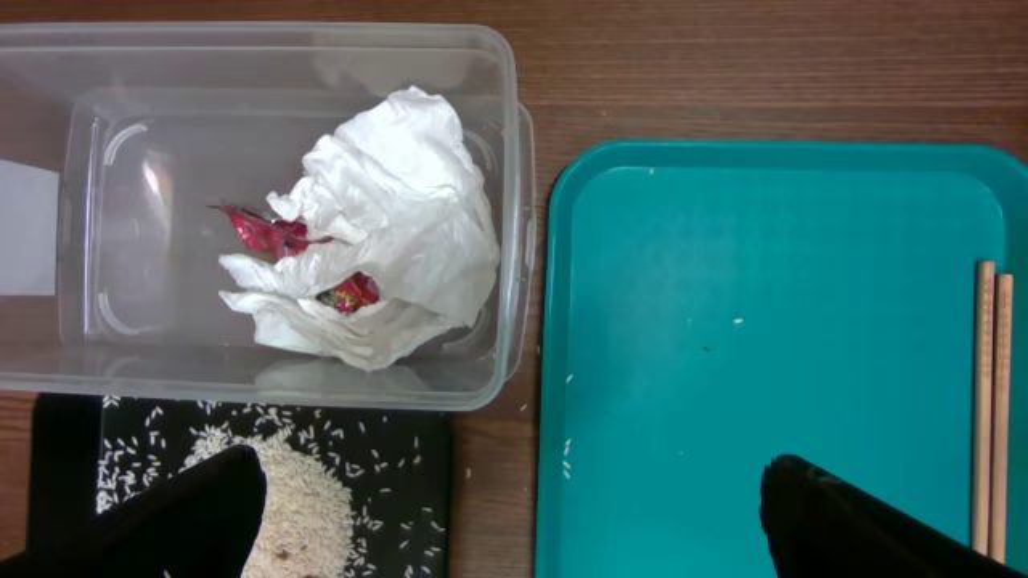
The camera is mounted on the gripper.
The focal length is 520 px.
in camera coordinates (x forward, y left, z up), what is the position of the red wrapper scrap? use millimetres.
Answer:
(316, 153, 35)
